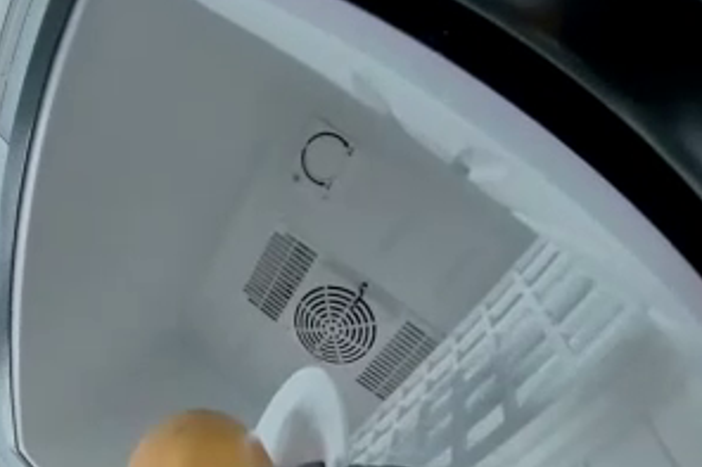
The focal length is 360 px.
- I'd like to know the width of the round fan vent at (333, 318).
- 77 mm.
- What's the camera depth reading for the round fan vent at (333, 318)?
- 326 mm.
